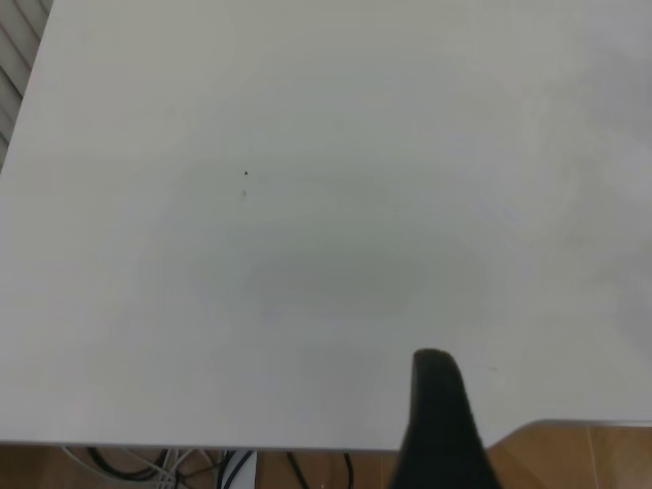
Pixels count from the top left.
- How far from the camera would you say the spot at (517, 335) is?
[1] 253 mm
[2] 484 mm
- 2
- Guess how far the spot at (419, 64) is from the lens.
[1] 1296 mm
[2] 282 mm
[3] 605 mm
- 3
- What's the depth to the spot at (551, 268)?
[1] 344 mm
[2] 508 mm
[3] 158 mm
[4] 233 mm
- 2
